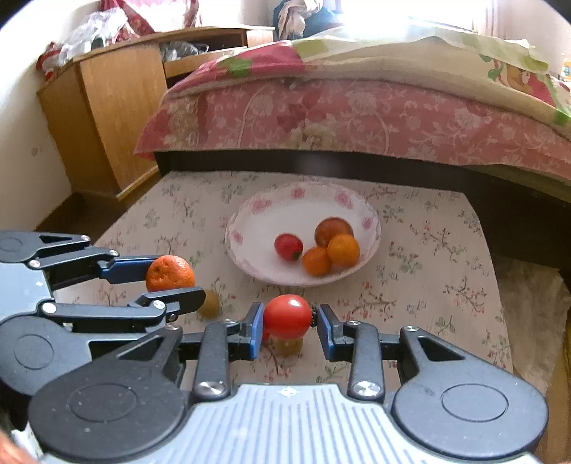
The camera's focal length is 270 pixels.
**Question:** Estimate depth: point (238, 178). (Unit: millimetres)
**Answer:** 461 mm

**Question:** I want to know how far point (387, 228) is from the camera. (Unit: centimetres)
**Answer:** 33.5 cm

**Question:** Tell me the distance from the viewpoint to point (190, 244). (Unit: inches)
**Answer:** 13.8 in

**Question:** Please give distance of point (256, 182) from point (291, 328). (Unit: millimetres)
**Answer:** 351 mm

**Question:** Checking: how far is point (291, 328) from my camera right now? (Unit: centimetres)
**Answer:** 13.4 cm

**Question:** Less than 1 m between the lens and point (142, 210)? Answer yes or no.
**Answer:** Yes

